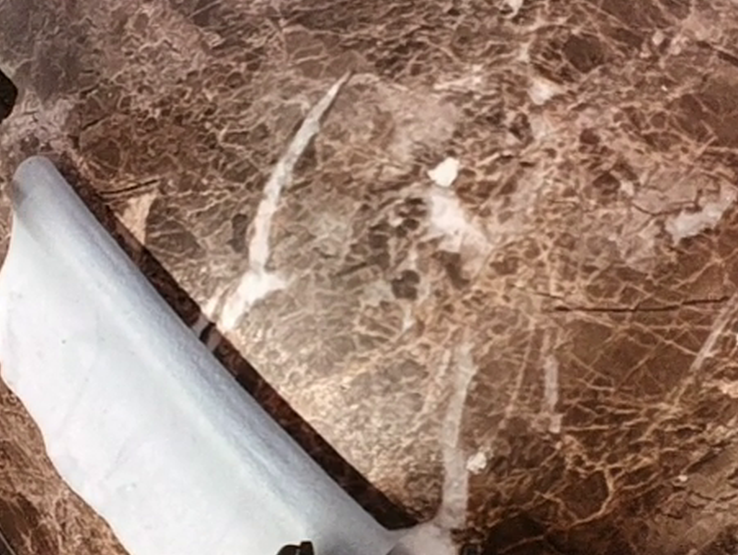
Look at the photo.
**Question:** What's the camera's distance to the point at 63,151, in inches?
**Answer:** about 5.7 in

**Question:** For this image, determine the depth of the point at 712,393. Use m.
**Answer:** about 0.085 m

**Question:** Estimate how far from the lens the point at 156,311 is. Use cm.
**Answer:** about 12.6 cm

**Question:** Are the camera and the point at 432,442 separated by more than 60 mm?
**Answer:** yep

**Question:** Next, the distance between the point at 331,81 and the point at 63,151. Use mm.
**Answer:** about 88 mm

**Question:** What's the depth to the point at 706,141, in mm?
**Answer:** about 88 mm

